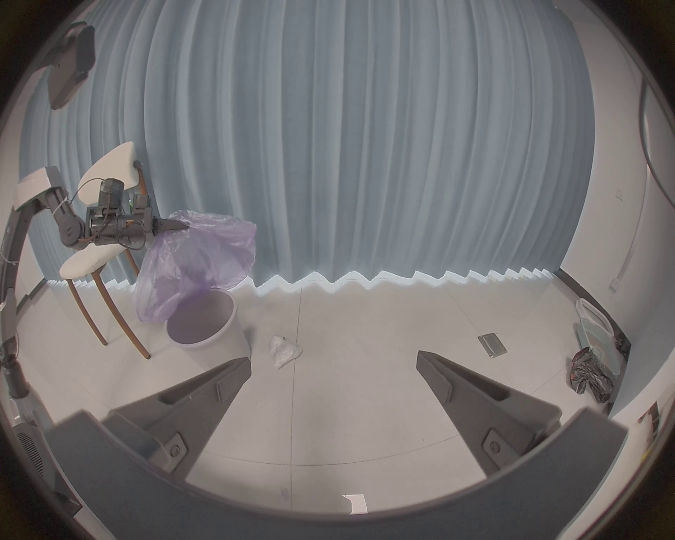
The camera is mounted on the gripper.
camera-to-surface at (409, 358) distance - 583 mm
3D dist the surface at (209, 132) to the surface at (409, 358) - 1167 mm
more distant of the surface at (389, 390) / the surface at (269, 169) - The surface at (269, 169)
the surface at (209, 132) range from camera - 524 mm
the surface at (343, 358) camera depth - 595 mm
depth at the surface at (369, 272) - 901 mm
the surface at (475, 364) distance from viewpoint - 527 mm
